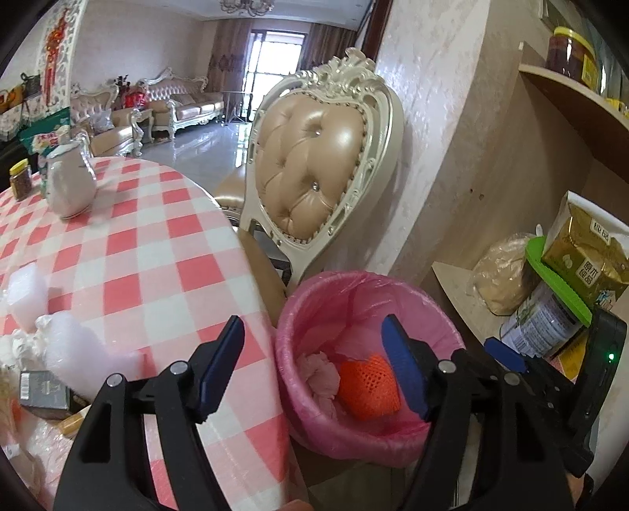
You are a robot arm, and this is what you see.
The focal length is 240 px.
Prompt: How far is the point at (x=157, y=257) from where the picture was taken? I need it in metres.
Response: 0.286 metres

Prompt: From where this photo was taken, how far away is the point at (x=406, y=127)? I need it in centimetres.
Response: 45.1 centimetres

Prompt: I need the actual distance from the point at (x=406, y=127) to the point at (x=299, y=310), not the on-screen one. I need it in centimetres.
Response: 45.3 centimetres

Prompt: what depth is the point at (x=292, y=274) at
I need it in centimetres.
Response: 66.3 centimetres

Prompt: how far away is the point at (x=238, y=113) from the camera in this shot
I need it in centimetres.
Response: 455.2 centimetres

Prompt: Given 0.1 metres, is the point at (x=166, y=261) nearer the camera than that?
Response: no

